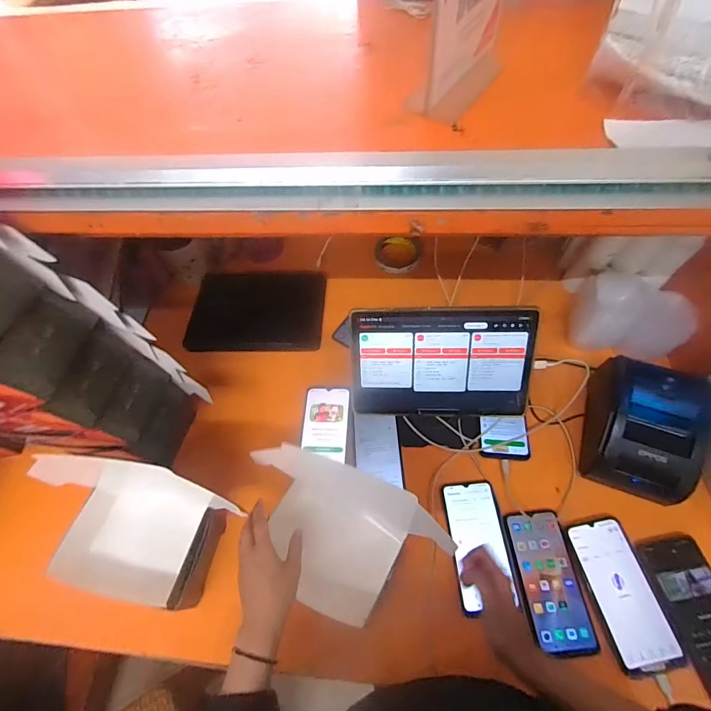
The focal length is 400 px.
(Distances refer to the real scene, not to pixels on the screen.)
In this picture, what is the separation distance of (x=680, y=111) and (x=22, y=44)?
37.42 inches

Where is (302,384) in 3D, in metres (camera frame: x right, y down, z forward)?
(-0.097, 0.054, 0.728)

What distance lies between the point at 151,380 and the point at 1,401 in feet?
0.529

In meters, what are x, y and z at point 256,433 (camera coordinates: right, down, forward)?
(-0.175, 0.138, 0.701)

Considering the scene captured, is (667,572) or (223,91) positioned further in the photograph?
(223,91)

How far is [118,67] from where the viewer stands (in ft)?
2.363

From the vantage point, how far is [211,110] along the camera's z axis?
74.5 cm

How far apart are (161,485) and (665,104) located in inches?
30.37

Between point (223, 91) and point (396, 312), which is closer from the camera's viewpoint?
point (396, 312)

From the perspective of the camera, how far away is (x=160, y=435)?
2.117 feet

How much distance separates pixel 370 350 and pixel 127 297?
518 mm

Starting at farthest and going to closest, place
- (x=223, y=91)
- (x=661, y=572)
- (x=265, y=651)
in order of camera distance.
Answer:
(x=223, y=91) → (x=661, y=572) → (x=265, y=651)

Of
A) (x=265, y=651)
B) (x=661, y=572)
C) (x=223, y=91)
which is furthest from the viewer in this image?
(x=223, y=91)

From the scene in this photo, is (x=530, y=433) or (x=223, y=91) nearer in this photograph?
(x=530, y=433)

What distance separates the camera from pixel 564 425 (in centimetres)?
65.3

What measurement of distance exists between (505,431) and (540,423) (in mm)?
60

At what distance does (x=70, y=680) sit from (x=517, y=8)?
176.5cm

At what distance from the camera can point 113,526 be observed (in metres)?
0.575

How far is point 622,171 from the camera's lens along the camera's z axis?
335mm

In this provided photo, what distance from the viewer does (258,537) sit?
0.474 meters

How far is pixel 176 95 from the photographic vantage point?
73.7 cm

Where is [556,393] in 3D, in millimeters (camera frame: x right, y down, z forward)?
(341, 64, 674)

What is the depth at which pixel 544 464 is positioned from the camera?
2.021 feet
